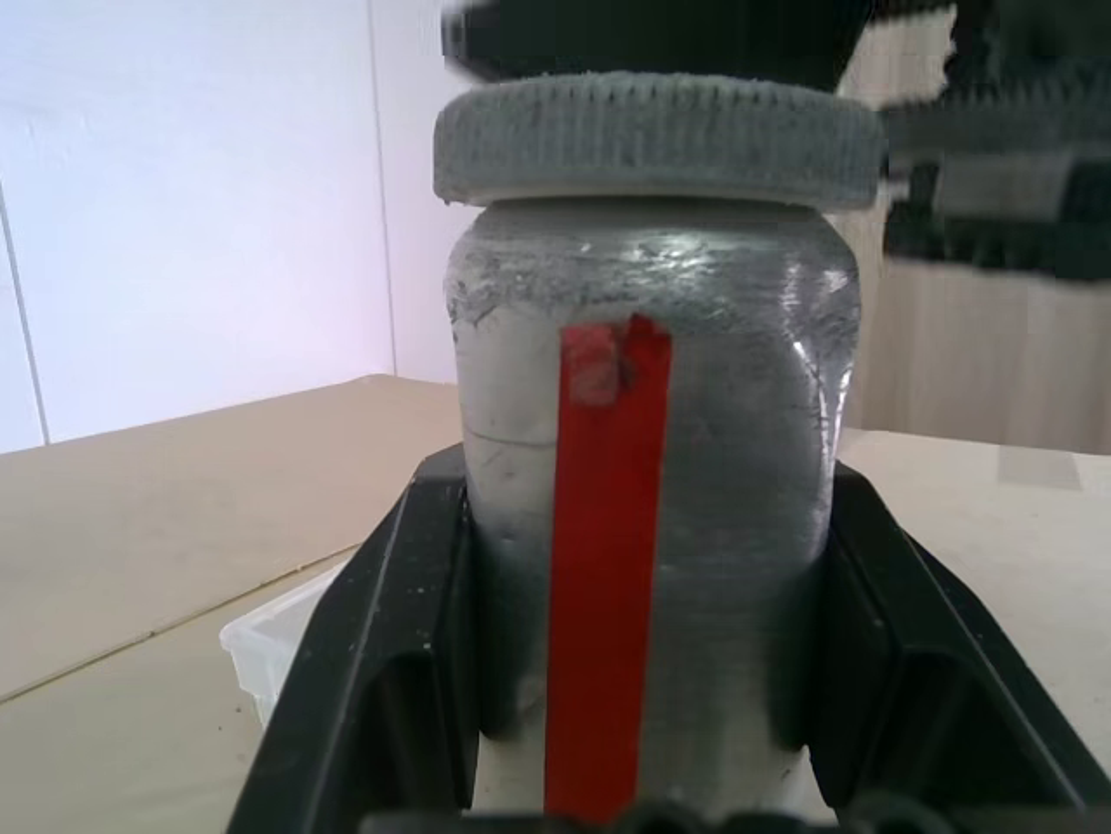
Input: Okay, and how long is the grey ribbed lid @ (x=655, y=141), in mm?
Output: 42 mm
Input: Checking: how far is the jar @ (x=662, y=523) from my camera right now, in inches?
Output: 2.4 in
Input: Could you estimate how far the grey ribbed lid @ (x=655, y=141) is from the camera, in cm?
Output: 5.7 cm
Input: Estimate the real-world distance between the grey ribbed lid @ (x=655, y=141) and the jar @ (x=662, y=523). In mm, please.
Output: 33 mm
